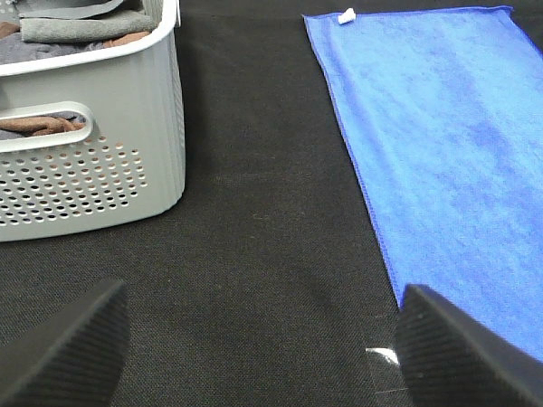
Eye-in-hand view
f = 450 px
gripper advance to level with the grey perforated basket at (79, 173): 24.5 cm
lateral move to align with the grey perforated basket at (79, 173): 14.6 cm to the left
